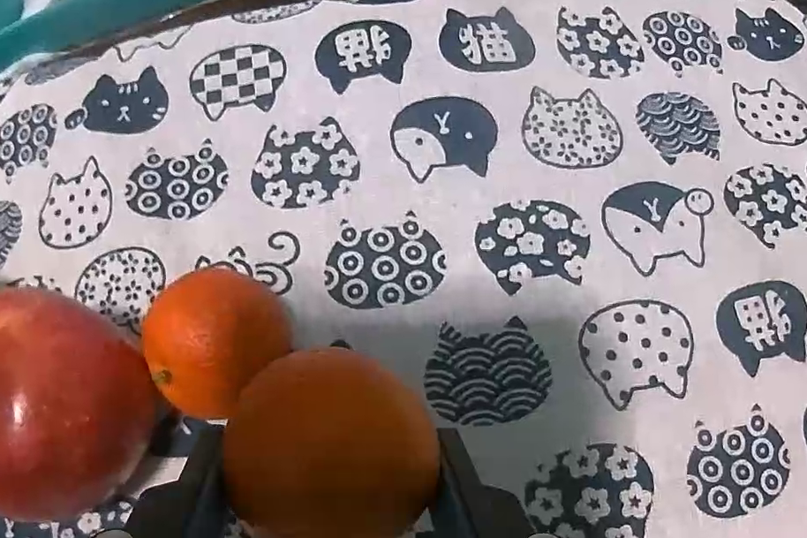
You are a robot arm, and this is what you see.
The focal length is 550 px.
Operator: Pushing the dark red apple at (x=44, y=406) from its right side in the image, would it travel toward the edge or the middle of the photo? Answer in JSON.
Robot: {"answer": "the edge"}
Operator: Would a small pan to the right move the dark red apple closer to the edge of the picture? Answer in JSON.
Robot: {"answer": "yes"}
